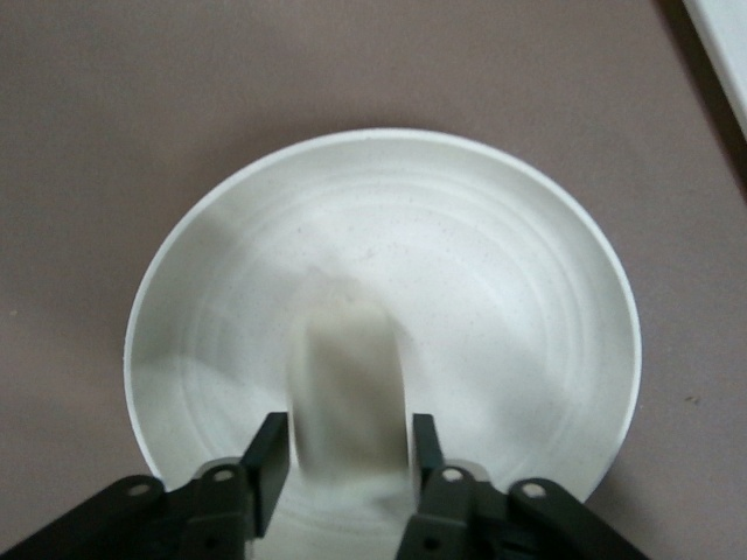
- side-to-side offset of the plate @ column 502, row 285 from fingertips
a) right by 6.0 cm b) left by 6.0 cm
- a
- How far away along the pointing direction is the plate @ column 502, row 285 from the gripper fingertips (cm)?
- 2.0 cm
